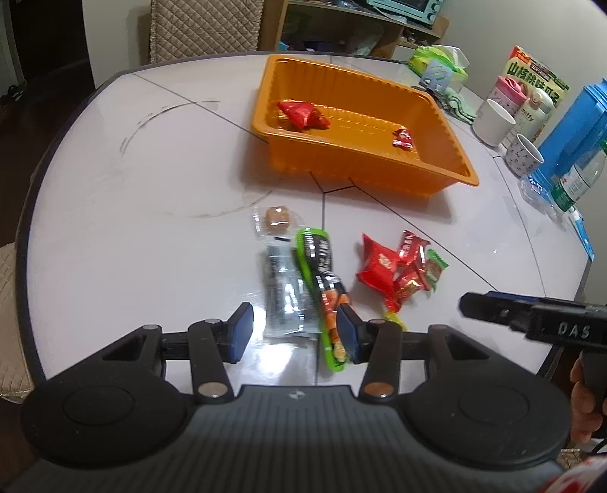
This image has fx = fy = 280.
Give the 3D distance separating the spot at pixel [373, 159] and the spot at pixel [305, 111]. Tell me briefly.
That's roughly 117 millimeters.
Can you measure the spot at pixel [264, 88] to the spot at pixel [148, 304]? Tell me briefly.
They're about 262 millimeters apart.
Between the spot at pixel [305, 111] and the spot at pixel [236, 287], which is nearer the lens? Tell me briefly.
The spot at pixel [236, 287] is closer.
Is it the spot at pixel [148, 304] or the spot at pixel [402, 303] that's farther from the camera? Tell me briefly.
The farther one is the spot at pixel [402, 303].
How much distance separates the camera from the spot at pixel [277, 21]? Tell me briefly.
The depth is 798 millimeters.
